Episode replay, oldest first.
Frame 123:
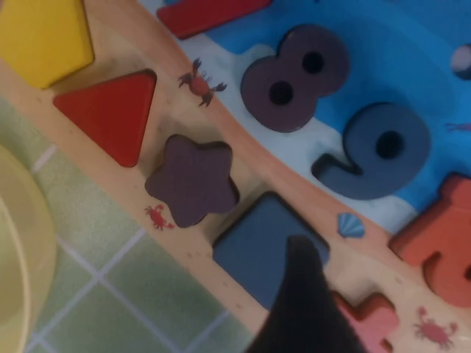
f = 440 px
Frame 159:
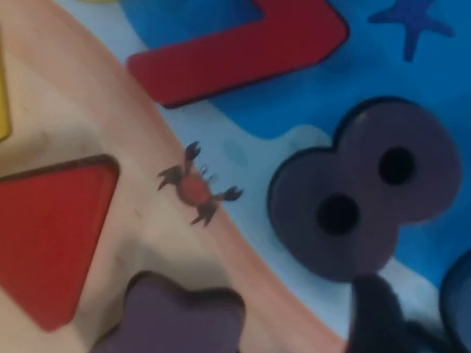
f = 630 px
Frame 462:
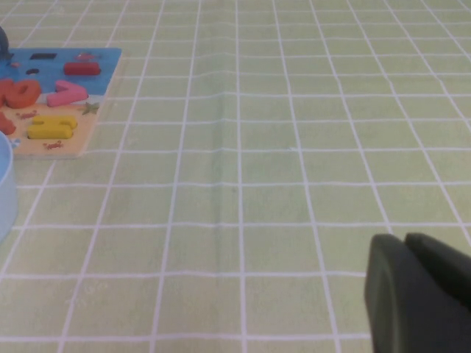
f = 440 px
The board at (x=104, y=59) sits 45.6 cm from the camera.
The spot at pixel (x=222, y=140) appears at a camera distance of 36.1 cm.
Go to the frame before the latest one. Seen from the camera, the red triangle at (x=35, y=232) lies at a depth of 13.7 cm.
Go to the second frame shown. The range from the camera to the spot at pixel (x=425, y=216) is 13.0 cm.
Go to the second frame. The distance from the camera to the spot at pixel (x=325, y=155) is 13.1 cm.
